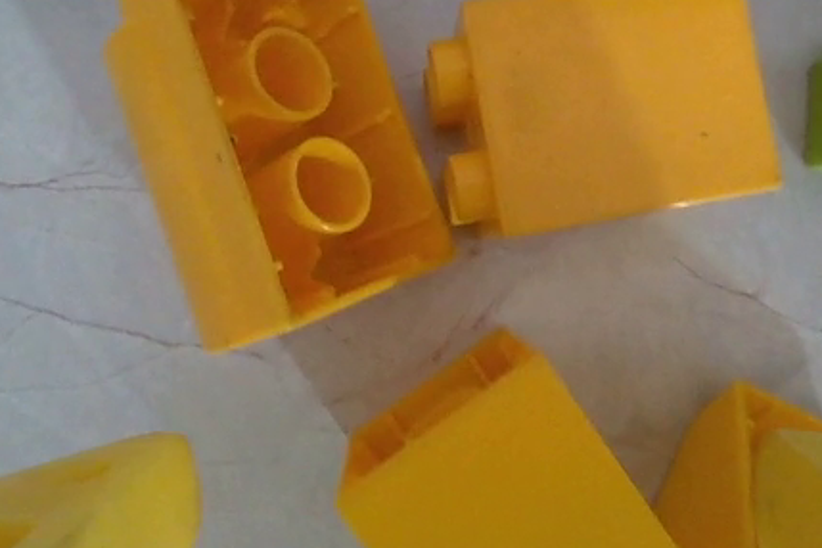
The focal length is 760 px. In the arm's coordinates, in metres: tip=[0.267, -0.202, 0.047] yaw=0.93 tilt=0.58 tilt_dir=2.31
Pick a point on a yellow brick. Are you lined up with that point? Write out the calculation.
Yellow brick: at (510, 491)
Where the gripper would land: (474, 473)
Gap right in the image ≈ 0.005 m
Gap up in the image ≈ -0.003 m
Image right, in the arm's axes = (cos(yaw), sin(yaw)) = (cos(0.93), sin(0.93)) = (0.598, 0.802)
Image up, in the arm's axes = (-sin(yaw), cos(yaw)) = (-0.802, 0.598)
Move = gap right * image right + gap up * image up = 0.005 * (0.598, 0.802) + (-0.003) * (-0.802, 0.598) = (0.005, 0.002) m
Goal = tip + move = (0.267, -0.202) + (0.005, 0.002) = (0.272, -0.200) m
Distance to move = sqrt(0.005^2 + 0.002^2) = 0.005 m
Lined up (within 0.02 m)? 0.005 < 0.02, so yes
